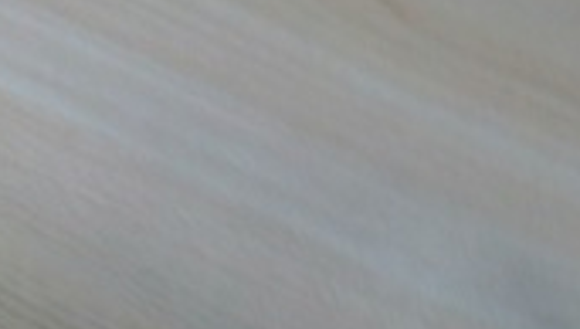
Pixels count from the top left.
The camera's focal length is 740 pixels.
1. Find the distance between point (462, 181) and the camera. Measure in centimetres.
14 cm
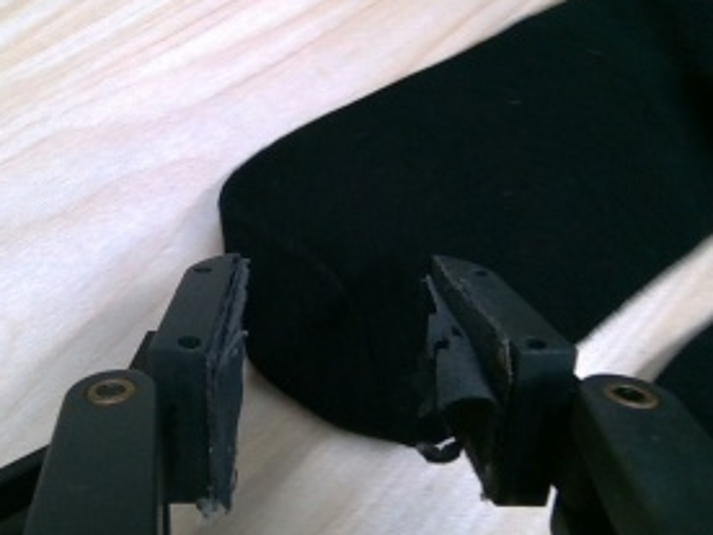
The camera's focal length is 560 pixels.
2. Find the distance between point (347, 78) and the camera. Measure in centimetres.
15 cm
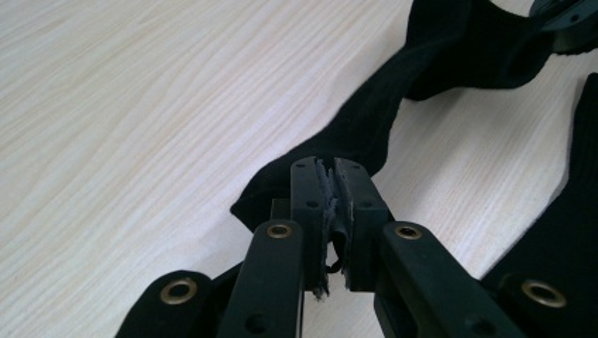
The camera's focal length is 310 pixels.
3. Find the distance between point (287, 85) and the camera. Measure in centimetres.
22 cm
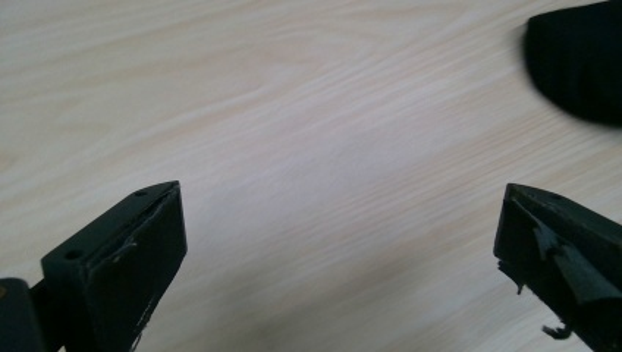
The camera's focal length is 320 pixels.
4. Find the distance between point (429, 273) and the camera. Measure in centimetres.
12 cm
